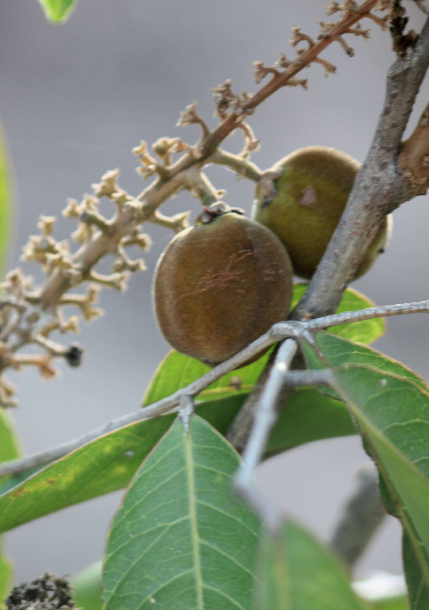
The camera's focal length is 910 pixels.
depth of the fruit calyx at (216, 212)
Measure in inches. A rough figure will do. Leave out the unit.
9
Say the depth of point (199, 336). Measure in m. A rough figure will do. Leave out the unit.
0.22
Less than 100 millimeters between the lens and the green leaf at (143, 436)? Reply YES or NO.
NO.
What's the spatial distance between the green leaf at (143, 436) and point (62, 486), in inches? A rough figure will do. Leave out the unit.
1
